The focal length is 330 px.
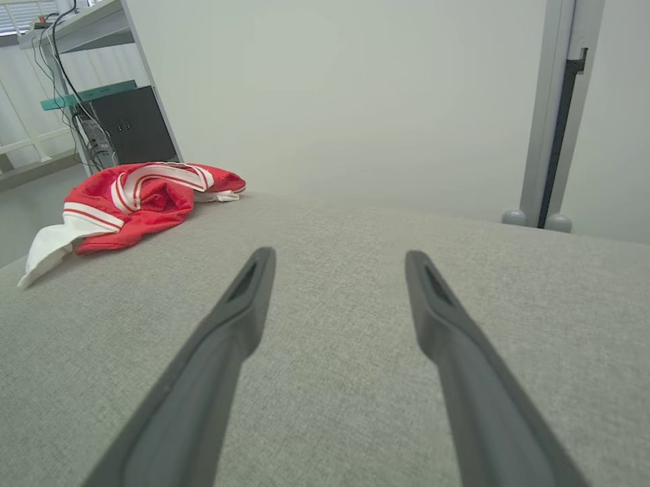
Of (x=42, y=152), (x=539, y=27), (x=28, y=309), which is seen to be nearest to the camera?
(x=28, y=309)

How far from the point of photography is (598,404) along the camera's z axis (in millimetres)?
157

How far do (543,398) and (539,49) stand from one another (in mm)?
494

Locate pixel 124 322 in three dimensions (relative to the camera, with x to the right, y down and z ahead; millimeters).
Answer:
(-164, 65, 279)

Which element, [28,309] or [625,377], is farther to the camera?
[28,309]

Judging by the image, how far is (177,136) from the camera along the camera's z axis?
1.033 meters

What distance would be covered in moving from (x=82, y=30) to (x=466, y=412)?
186.1cm

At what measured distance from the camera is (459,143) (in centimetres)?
57.1

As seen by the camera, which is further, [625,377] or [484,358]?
[625,377]

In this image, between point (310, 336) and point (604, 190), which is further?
point (604, 190)

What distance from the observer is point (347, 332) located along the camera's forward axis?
0.740 ft

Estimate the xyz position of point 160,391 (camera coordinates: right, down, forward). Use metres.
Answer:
(-0.031, 0.028, 0.063)

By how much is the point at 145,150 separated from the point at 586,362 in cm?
223.7

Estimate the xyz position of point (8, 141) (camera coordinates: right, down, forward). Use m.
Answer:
(-2.332, -0.756, 2.464)

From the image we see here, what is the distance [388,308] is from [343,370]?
5.9 centimetres

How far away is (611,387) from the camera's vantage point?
162mm

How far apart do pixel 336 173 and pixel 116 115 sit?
1.661 metres

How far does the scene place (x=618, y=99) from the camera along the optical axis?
41.9 centimetres

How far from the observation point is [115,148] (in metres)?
1.887

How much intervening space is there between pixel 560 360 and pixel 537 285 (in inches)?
2.75

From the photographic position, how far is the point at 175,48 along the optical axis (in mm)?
848

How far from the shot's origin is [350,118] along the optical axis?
0.668 meters

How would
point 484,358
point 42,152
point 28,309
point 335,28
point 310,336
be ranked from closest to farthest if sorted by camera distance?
point 484,358
point 310,336
point 28,309
point 335,28
point 42,152
